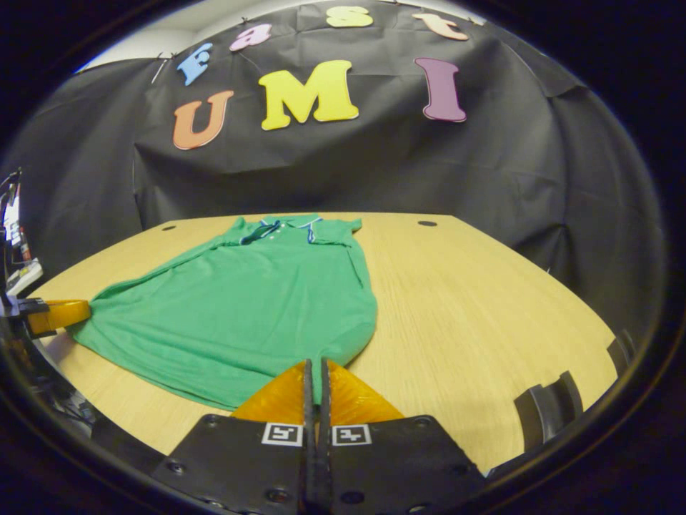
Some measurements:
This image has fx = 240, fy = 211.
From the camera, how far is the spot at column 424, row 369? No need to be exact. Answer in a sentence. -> From the viewpoint of this photo, the spot at column 424, row 369 is 17 cm away.
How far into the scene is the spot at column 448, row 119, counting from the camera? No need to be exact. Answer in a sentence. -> The distance from the camera to the spot at column 448, row 119 is 54 cm.
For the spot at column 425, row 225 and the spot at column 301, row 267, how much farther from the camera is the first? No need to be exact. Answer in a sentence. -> From the viewpoint, the spot at column 425, row 225 is farther than the spot at column 301, row 267 by approximately 24 cm.
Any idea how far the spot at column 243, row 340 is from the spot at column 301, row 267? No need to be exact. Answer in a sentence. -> The Euclidean distance from the spot at column 243, row 340 to the spot at column 301, row 267 measures 18 cm.
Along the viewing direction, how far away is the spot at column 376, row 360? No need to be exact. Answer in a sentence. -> From where the picture was taken, the spot at column 376, row 360 is about 19 cm away.
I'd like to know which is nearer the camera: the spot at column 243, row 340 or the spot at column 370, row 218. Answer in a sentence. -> The nearer to the camera, of the spot at column 243, row 340 and the spot at column 370, row 218, is the spot at column 243, row 340.
